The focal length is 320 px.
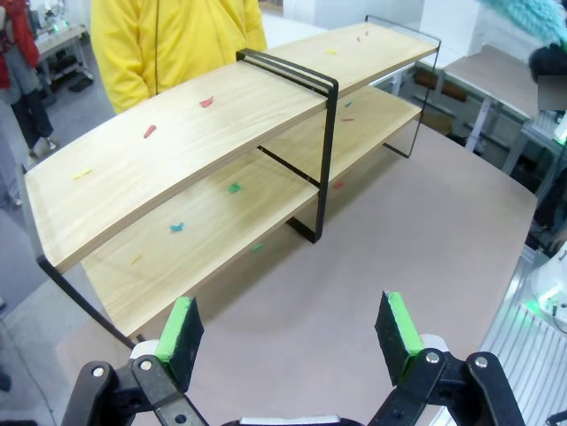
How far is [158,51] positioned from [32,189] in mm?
462

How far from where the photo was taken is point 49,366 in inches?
45.10

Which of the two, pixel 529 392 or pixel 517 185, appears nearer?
pixel 529 392

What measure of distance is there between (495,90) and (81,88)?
3.889m

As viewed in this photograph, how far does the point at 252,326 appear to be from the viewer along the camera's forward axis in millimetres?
591

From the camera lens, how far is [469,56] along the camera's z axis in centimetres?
132.1

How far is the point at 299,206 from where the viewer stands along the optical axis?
1.954ft

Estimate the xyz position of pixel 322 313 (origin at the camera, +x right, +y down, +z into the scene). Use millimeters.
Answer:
(91, 186, 616)

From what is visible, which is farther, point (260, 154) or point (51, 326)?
point (51, 326)

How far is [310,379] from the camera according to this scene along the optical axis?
0.520 meters

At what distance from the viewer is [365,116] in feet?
2.807

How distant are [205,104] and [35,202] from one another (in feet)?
0.949

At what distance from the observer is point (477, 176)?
95.5cm

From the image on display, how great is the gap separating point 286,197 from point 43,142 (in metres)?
2.656

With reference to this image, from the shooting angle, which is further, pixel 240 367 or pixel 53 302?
pixel 53 302

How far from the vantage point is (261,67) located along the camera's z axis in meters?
0.569

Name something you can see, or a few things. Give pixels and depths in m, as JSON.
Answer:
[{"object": "shelves", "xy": [178, 151], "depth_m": 0.384}]

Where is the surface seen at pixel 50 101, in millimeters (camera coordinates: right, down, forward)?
(-2586, -1351, 2860)
